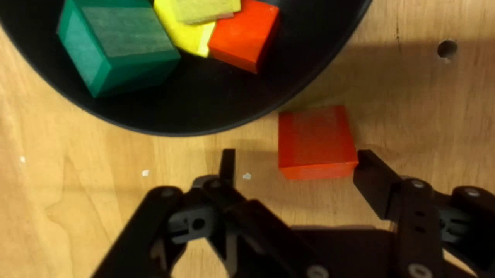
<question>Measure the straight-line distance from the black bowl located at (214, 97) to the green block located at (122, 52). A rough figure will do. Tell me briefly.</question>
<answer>Close to 0.05 metres.</answer>
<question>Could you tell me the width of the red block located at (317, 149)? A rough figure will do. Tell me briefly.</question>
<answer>Around 0.04 metres across.</answer>
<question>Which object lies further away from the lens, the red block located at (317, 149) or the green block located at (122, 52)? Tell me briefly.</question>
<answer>The red block, by depth.</answer>
